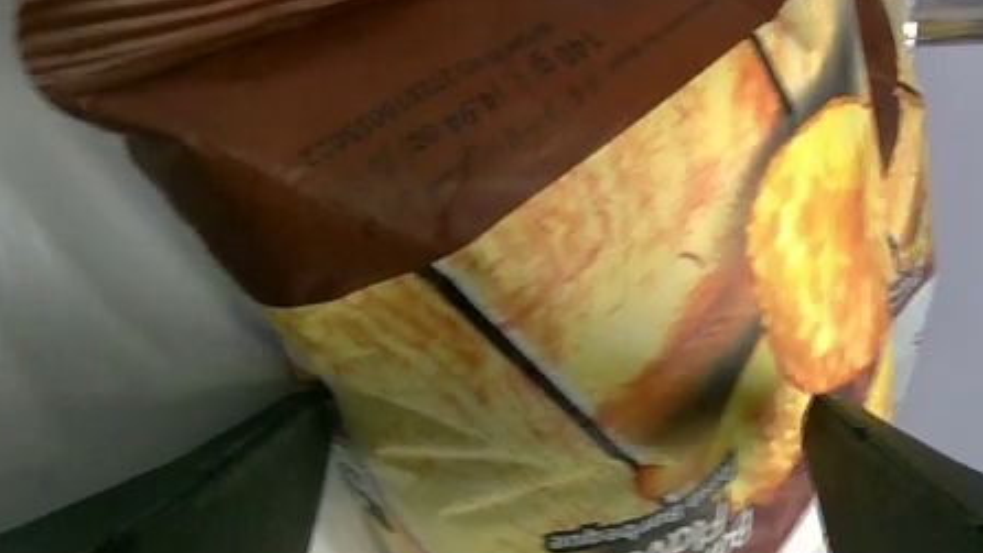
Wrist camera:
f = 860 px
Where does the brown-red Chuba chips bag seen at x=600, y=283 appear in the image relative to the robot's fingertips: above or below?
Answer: Above
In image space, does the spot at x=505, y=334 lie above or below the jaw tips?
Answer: Above
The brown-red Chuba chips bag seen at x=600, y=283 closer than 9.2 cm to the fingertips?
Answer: Yes
